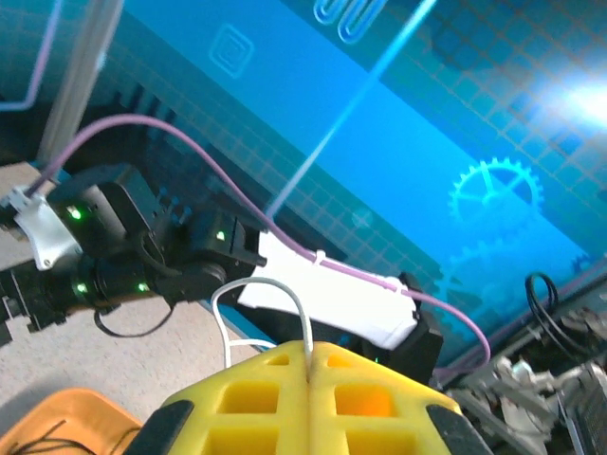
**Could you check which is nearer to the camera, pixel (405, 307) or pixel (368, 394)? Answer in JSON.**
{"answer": "pixel (368, 394)"}

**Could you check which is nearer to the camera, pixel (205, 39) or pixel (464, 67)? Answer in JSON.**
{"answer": "pixel (464, 67)"}

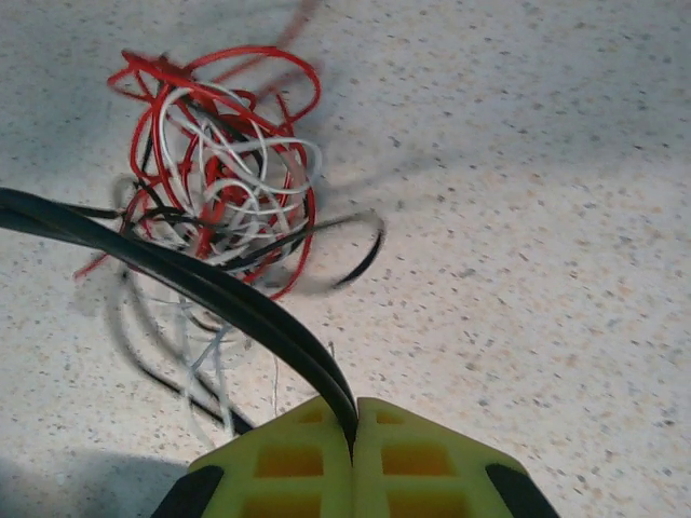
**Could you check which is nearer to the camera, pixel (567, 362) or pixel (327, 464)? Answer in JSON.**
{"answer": "pixel (327, 464)"}

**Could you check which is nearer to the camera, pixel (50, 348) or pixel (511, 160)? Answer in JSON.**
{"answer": "pixel (511, 160)"}

